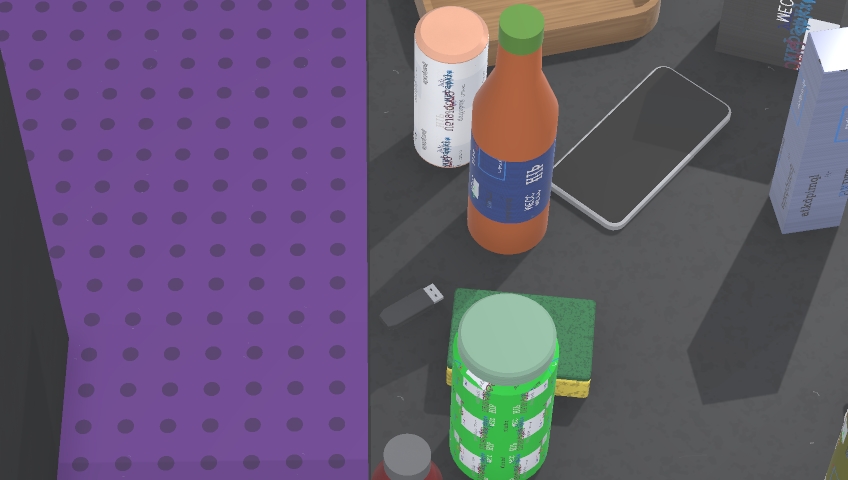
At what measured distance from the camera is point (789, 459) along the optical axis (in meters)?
1.515

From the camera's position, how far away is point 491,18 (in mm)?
1733

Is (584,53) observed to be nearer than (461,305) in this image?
No

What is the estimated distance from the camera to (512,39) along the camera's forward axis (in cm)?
142.9

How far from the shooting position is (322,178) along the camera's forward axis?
2629 mm

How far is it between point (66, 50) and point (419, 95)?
1.233 meters

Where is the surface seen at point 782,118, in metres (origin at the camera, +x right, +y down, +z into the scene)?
(0.277, -0.094, 1.683)

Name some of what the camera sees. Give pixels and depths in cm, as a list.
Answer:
- box (815,139): 152.6 cm
- bottle (513,140): 149.4 cm

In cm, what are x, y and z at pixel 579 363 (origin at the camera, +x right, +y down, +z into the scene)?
(10.9, 8.6, 152.2)

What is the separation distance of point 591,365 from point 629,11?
1.063ft

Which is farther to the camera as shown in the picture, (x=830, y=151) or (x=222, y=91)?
(x=222, y=91)

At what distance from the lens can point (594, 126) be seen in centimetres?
167.7

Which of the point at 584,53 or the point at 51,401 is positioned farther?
the point at 51,401

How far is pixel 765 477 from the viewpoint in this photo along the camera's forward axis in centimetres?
150.6

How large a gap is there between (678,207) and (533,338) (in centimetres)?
28.4

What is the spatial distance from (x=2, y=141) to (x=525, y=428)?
822mm

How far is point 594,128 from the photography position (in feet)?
5.465

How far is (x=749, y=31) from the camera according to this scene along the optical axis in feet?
5.540
